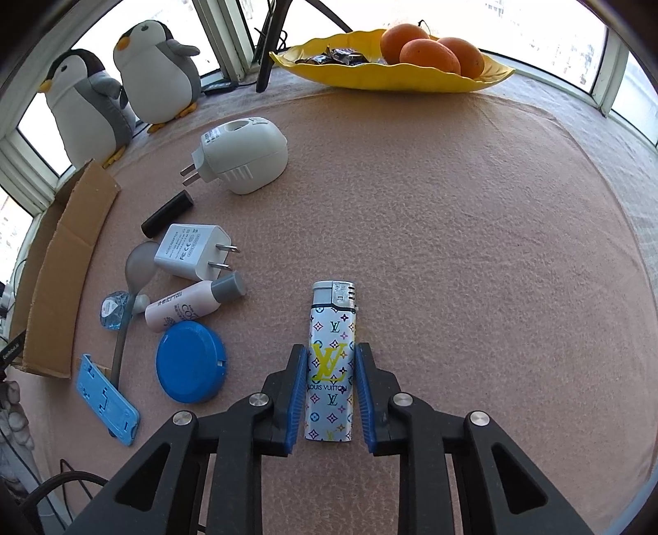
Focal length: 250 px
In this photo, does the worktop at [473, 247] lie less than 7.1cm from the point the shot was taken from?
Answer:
No
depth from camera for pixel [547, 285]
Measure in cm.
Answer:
It's 12.3cm away.
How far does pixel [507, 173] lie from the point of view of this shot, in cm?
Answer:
It's about 16.0cm away.
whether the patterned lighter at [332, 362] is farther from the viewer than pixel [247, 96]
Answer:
No
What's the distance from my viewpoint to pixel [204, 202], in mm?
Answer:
Estimated at 189mm.
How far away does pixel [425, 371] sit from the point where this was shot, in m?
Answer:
Roughly 0.119m from the viewpoint.
